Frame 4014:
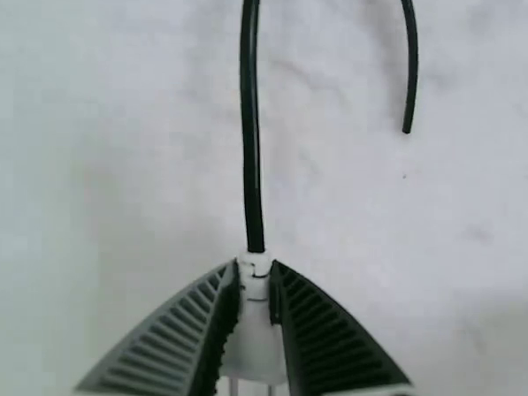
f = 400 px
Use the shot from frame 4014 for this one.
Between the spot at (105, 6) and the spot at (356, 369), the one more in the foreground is the spot at (356, 369).
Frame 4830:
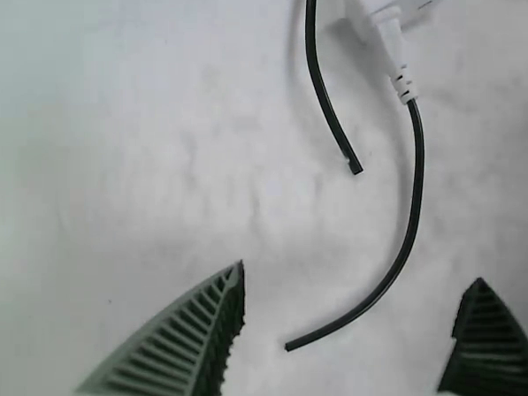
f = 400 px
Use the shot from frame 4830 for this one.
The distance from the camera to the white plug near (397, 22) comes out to 0.17 metres.
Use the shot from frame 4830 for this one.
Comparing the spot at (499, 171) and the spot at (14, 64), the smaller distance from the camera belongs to the spot at (499, 171).
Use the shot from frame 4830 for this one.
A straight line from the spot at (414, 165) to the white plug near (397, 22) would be 0.06 metres long.
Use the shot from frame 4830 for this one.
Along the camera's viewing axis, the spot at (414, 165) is 0.18 metres out.
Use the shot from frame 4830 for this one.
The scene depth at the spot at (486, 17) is 0.19 metres.
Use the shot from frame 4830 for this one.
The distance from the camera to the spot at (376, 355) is 0.16 metres.
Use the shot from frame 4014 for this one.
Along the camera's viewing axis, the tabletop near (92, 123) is 0.18 metres out.
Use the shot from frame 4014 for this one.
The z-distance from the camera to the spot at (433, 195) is 0.16 metres.
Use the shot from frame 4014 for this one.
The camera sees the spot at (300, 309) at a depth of 0.11 metres.
